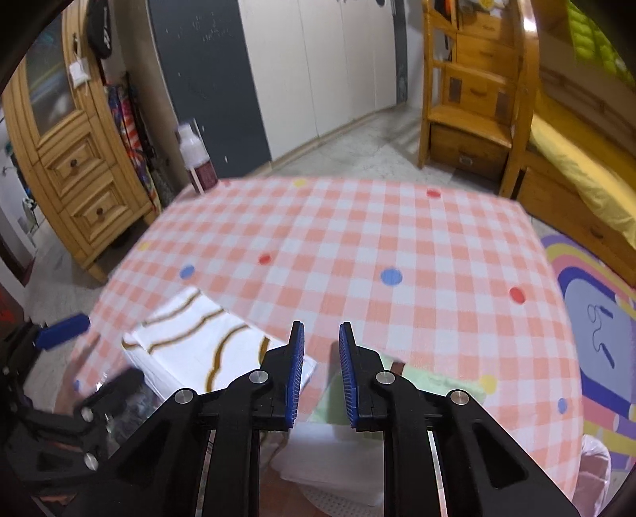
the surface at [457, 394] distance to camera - 6.3cm
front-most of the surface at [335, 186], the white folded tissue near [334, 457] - The white folded tissue near [334, 457]
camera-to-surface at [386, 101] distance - 166.7cm
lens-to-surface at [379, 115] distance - 167.8cm
